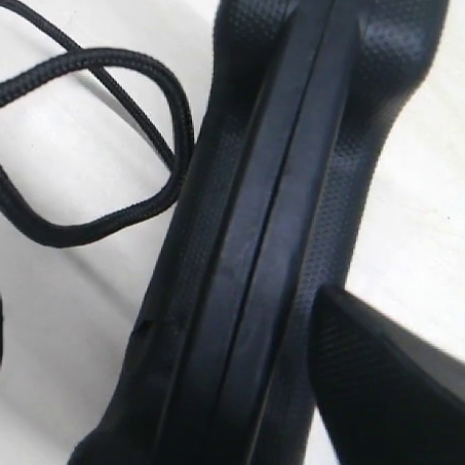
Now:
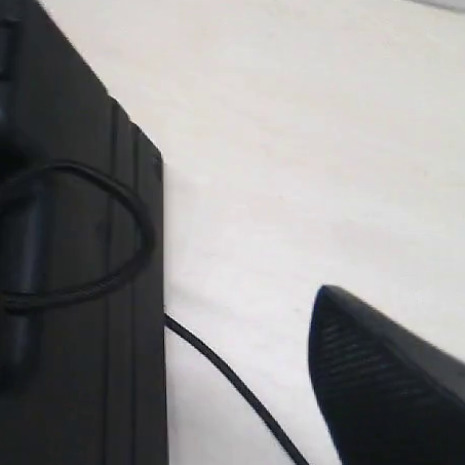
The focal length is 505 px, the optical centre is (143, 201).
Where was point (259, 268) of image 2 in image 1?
[392, 297]
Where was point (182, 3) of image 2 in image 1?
out of view
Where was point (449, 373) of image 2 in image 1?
on the gripper
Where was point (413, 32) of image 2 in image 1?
out of view
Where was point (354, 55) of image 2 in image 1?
out of view
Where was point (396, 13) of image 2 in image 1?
out of view
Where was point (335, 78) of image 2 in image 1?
out of view
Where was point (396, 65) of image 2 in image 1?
out of view
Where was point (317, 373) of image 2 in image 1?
on the gripper
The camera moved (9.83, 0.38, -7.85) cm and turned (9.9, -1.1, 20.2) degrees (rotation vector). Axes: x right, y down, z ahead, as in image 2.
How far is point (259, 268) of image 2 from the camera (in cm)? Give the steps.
In image 1: (392, 297)
Lens distortion: small
Corrected for the turn = (392, 297) rotated by (-9.9, 1.1, -20.2) degrees = (447, 291)
Disparity in x = 447 − 259 = 188 px
Pixels from centre = 447 − 143 = 304 px
Depth = (focal length × move right − pixels from centre × move ahead) / disparity = (505 × 9.83 − 304 × (-7.85)) / 188 = (4964.15 − (-2386.4)) / 188 = 7350.55 / 188 = 39.1 cm
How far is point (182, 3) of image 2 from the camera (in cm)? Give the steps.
In image 1: out of view, so can't triangulate
Depth by eye ≈ 47.8 cm
